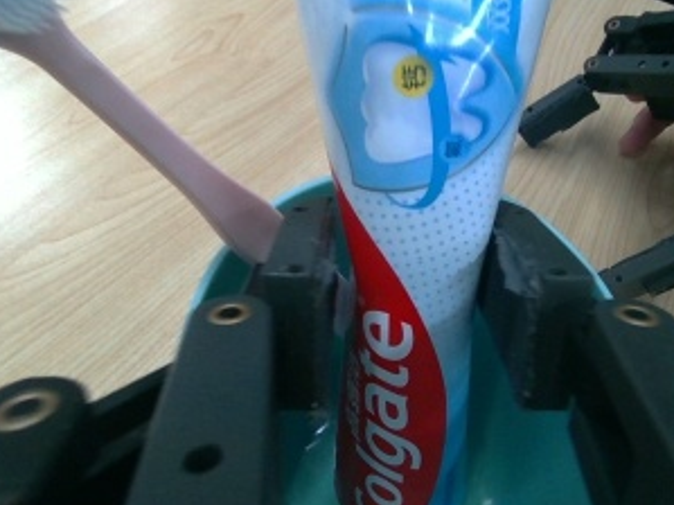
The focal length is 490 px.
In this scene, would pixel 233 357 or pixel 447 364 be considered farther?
pixel 447 364

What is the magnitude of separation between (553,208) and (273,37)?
0.654 feet

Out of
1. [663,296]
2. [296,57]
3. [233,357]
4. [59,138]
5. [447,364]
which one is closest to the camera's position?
[233,357]

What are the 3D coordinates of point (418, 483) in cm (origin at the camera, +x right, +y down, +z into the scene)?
(1.7, 4.7, 9.9)

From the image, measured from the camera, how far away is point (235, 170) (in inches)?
9.77

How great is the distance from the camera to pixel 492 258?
0.086 meters

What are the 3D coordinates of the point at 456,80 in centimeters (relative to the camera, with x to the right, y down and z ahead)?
(1.7, -2.4, 6.6)

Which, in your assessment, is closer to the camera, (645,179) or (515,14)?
(515,14)

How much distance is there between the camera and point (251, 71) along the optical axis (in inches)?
11.42

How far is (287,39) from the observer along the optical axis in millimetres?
308

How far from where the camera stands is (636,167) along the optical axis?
0.262 meters

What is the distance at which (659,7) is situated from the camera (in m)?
0.354

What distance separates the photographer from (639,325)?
0.066 metres

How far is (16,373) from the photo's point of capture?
191 millimetres

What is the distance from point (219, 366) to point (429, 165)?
0.132 ft

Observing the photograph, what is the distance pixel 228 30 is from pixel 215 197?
26.0 centimetres

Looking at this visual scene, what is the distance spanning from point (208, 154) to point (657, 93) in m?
0.221

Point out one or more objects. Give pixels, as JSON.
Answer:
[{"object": "pink toothbrush", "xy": [138, 134]}]
